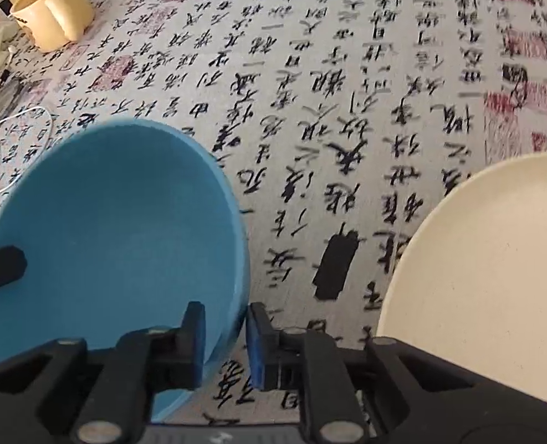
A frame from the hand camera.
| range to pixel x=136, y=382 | 6.9 cm |
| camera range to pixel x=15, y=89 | 41.8 cm |
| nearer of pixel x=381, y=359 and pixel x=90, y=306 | Pixel x=381, y=359 |
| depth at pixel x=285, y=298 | 21.5 cm |
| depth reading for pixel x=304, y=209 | 24.0 cm |
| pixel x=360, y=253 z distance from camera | 21.8 cm |
